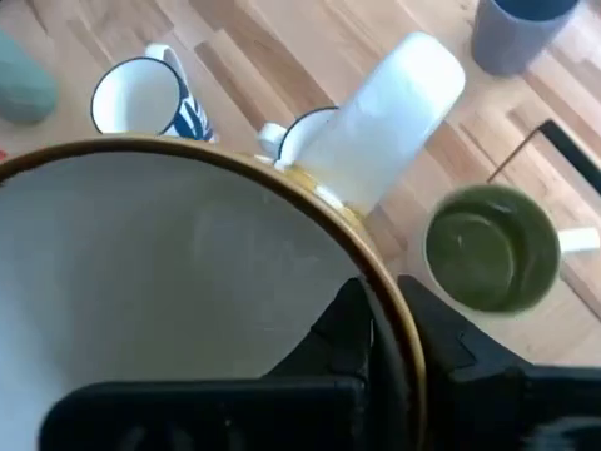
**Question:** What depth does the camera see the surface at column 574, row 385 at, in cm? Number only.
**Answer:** 3.3

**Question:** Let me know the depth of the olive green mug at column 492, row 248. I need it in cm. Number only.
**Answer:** 35.0

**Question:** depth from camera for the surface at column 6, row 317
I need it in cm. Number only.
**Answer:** 11.9

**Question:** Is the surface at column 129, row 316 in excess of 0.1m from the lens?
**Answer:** yes

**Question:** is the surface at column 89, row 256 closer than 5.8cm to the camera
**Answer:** no

